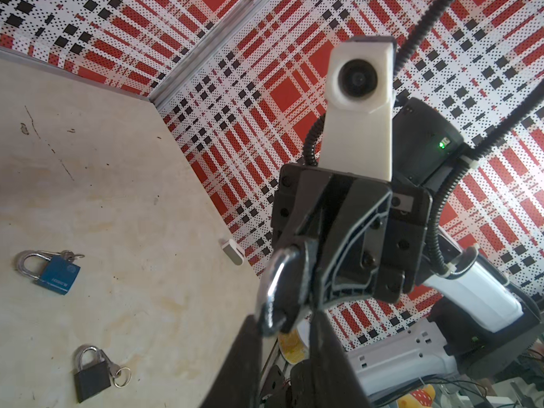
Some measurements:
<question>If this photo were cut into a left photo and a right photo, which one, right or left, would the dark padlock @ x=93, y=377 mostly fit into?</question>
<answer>left</answer>
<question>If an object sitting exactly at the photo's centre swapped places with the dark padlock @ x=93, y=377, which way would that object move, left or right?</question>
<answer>left</answer>
